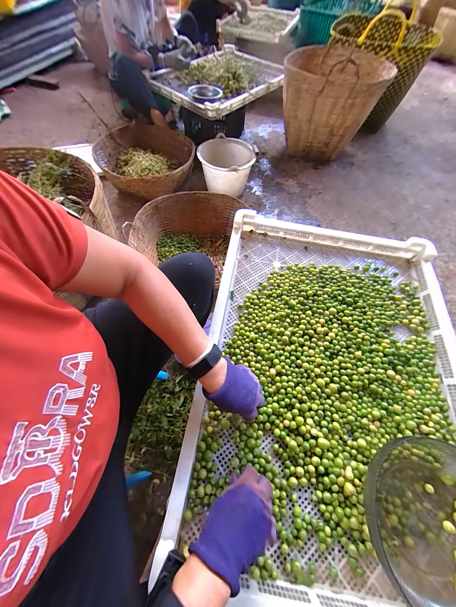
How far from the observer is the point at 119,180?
100.6 cm

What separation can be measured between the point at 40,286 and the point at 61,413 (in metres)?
0.127

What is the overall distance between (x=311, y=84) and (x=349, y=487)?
5.253 ft

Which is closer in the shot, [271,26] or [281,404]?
[281,404]

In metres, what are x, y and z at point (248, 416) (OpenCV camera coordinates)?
(0.036, 0.197, 0.357)

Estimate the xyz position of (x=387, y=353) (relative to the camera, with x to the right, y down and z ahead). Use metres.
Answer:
(0.380, 0.121, 0.490)

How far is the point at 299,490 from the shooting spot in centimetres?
38.4

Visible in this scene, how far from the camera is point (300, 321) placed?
0.523 m

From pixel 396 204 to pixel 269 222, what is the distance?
1.136 meters

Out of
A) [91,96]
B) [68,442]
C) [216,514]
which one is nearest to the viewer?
[68,442]

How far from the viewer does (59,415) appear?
0.203 metres

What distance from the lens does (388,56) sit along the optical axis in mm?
1221

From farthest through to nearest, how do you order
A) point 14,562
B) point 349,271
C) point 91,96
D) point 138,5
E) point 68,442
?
1. point 91,96
2. point 138,5
3. point 349,271
4. point 68,442
5. point 14,562

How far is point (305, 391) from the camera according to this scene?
451 millimetres

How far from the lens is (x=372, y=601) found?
0.322m

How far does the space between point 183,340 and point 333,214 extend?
1.230 metres

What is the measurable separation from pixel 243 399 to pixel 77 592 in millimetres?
311

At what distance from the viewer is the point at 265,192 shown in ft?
4.217

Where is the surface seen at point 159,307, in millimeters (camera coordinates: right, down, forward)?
(-103, 6, 312)

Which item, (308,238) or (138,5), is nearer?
(308,238)

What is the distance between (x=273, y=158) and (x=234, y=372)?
1.661 meters

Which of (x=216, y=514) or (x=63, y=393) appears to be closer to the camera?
(x=63, y=393)

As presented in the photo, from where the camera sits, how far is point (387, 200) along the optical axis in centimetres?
124.4
